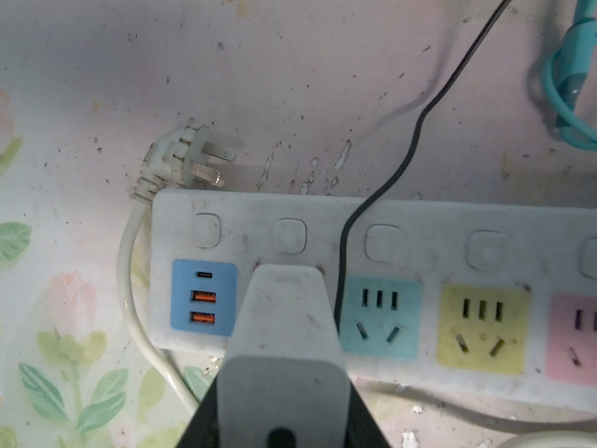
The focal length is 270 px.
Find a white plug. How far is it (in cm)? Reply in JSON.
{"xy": [178, 155], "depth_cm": 13.2}
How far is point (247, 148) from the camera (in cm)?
15.8
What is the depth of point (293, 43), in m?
0.15
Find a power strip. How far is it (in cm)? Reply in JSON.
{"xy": [514, 314], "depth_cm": 11.0}
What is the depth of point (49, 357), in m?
0.18
